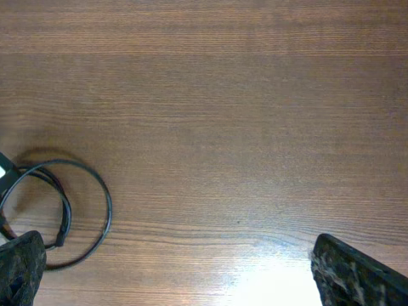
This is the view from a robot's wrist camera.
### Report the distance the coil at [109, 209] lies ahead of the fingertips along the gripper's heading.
0.254 metres

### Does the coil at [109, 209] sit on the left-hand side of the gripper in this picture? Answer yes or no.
yes

